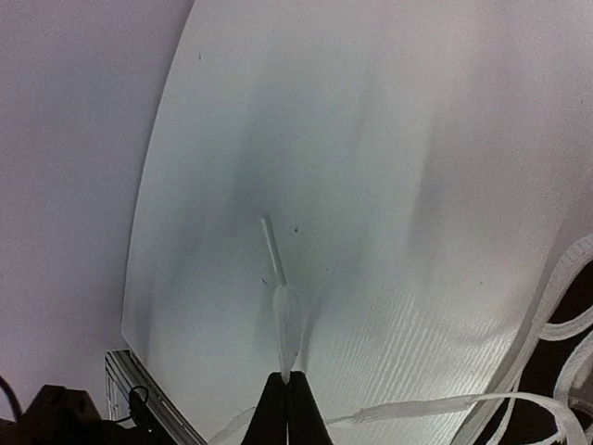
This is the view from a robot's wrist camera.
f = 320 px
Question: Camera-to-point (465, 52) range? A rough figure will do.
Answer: 0.19 m

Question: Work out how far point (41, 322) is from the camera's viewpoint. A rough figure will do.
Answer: 0.41 m

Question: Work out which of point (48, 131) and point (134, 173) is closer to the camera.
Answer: Point (48, 131)

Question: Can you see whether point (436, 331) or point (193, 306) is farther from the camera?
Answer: Point (193, 306)

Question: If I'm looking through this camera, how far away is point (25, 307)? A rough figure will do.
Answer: 0.39 m

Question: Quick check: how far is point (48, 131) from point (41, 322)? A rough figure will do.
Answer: 0.32 m

